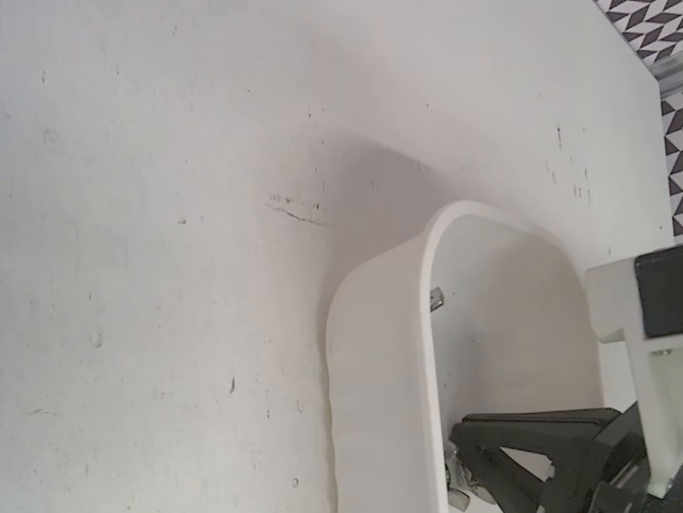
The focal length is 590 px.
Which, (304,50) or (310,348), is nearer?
(310,348)

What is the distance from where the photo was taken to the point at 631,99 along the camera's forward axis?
652 mm

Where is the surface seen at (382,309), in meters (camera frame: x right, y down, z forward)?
(0.015, 0.020, 0.226)

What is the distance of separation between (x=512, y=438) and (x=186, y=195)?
0.601 ft

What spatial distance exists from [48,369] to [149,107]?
9.5 centimetres

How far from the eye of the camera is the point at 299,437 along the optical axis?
0.774ft

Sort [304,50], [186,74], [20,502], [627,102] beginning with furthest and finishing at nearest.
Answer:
[627,102], [304,50], [186,74], [20,502]

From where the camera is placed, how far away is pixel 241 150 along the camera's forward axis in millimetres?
247

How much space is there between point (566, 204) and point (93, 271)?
1.295ft

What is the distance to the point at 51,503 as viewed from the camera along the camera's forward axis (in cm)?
16.2

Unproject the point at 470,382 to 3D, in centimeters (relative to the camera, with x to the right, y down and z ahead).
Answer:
(7.3, 6.8, 33.3)

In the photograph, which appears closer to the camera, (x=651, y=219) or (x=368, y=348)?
(x=368, y=348)

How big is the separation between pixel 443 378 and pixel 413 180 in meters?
0.10

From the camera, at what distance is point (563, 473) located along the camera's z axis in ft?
0.82

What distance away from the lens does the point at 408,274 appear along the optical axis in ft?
0.72

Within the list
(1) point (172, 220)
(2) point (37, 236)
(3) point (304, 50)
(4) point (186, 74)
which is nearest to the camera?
(2) point (37, 236)

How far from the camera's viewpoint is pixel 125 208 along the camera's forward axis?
0.20 meters

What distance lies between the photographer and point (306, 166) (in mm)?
273

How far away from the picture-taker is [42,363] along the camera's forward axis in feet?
0.56

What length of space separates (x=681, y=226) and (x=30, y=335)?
0.76 metres

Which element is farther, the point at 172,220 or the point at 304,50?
the point at 304,50

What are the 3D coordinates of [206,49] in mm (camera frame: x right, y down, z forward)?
(-52, -72, 246)

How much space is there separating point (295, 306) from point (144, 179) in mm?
77
